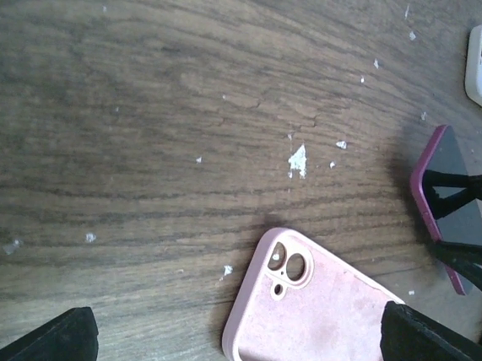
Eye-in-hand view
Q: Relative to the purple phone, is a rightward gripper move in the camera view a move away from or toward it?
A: toward
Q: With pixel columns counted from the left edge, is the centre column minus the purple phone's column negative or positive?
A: negative
